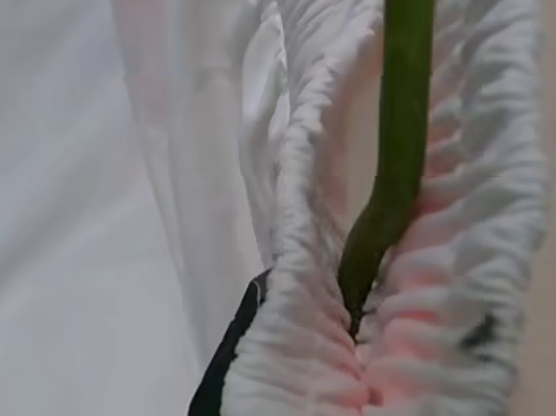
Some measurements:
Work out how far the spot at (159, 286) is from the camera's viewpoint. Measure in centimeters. 21.4 centimeters.
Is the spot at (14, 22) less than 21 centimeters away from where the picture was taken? No.
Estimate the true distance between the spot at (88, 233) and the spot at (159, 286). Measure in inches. 1.3 inches.
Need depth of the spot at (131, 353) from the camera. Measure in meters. 0.205 meters.
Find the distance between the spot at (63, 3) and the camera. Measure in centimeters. 27.2 centimeters.
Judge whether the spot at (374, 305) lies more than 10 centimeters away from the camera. No.
